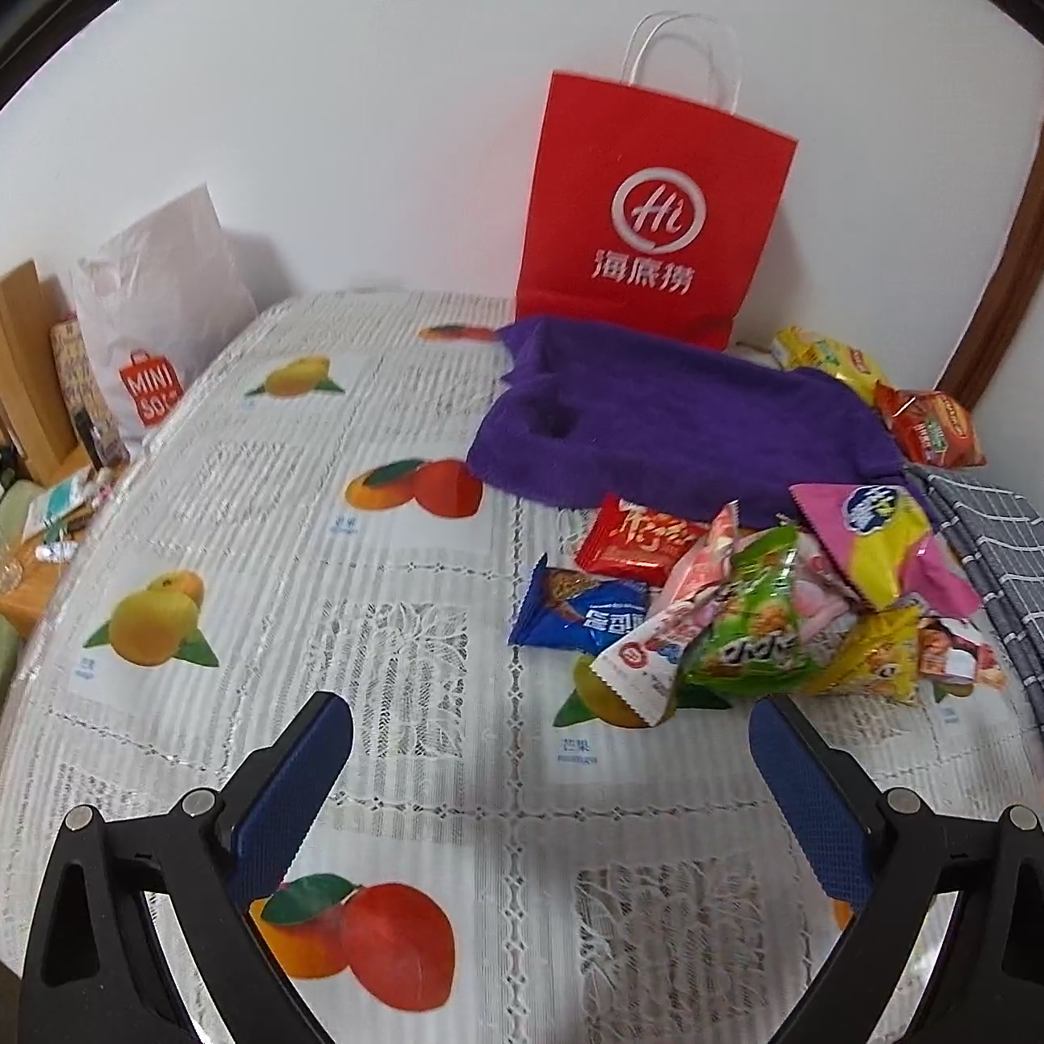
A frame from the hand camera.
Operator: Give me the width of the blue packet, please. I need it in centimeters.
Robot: 5.3 centimetres.
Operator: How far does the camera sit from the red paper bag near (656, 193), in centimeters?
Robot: 33.8 centimetres.
